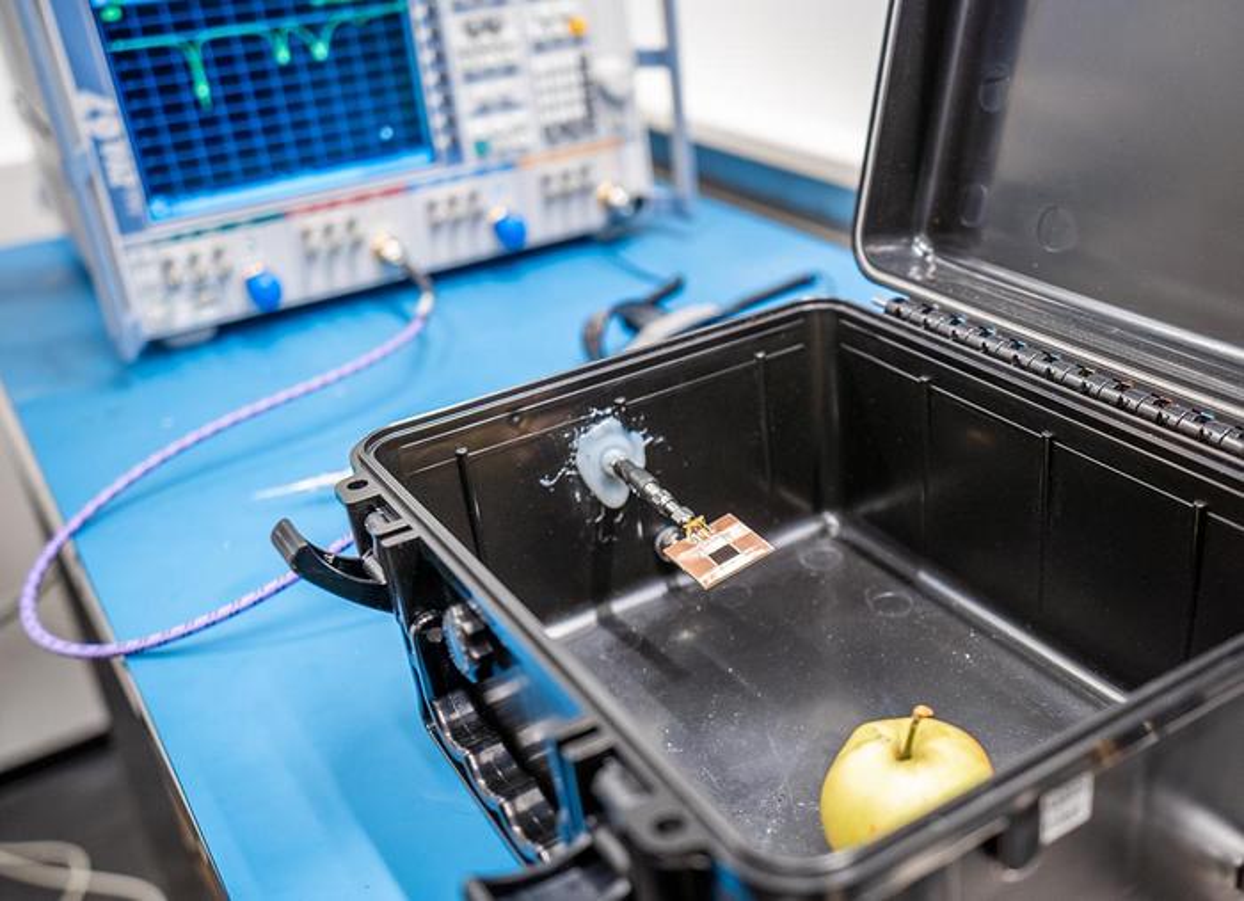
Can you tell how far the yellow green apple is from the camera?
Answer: 73.5 centimeters.
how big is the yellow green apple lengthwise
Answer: 7.0 centimeters.
